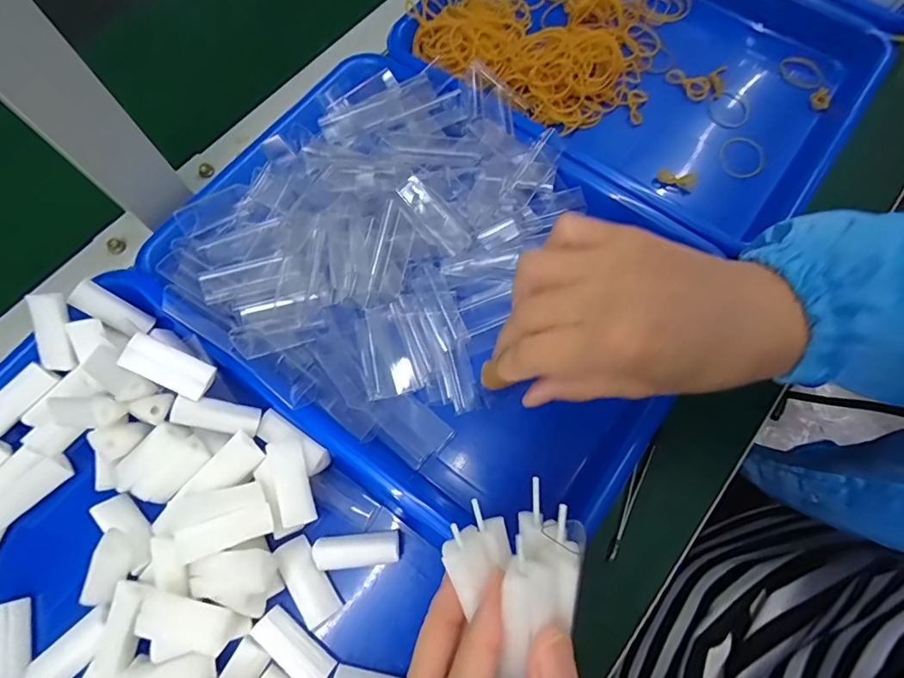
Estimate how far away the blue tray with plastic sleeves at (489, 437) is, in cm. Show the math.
Edges: (225, 169), (649, 445)
Real span ≈ 33.3 cm
Apparent span = √((649 - 225)² + (445 - 169)²) = 506 px
Focal length ≈ 480 px
Distance = focal length · real span / apparent span = 480 · 33.3 / 506 = 31.6 cm
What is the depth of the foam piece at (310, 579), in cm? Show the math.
Edges: (286, 541), (327, 621)
Real span ≈ 5.0 cm
Apparent span = √((327 - 286)² + (621 - 541)²) = 90 px
Distance = focal length · real span / apparent span = 480 · 5.0 / 90 = 26.7 cm
